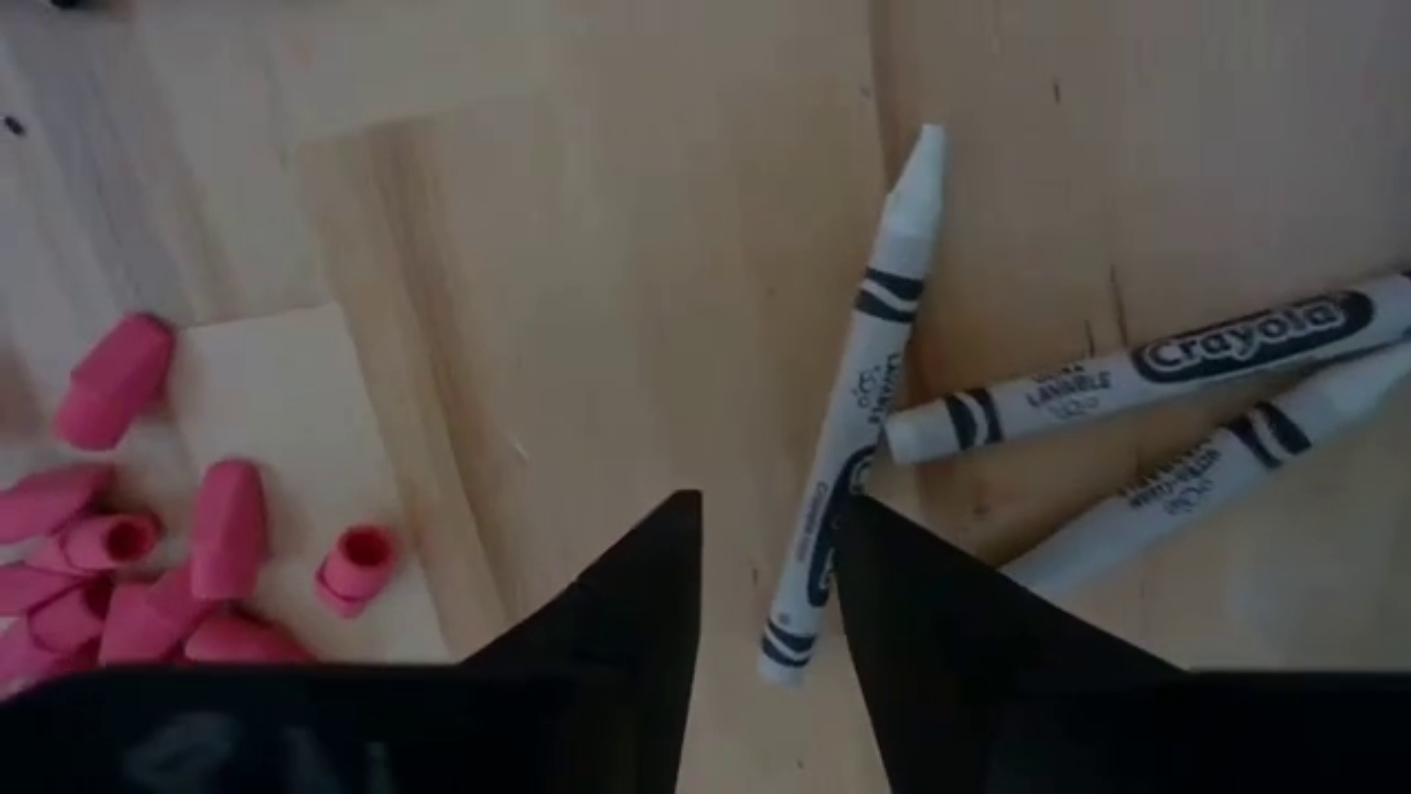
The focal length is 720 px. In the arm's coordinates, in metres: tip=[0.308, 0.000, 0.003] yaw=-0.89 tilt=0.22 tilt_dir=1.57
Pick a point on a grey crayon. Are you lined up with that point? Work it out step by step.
Grey crayon: at (856, 398)
Spot straight below the gripper: (782, 502)
Error right in the image ≈ 0.011 m
Error up in the image ≈ 0.020 m
Image right, in the arm's axes = (cos(yaw), sin(yaw)) = (cos(-0.89), sin(-0.89)) = (0.629, -0.777)
Image up, in the arm's axes = (-sin(yaw), cos(yaw)) = (0.777, 0.629)
Move = error right * image right + error up * image up = 0.011 * (0.629, -0.777) + 0.020 * (0.777, 0.629) = (0.022, 0.004) m
New position = tip + move = (0.308, 0.000) + (0.022, 0.004) = (0.330, 0.004) m
Distance to move = sqrt(0.022^2 + 0.004^2) = 0.022 m
Lined up (within 0.02 m)? 0.022 >= 0.02, so no
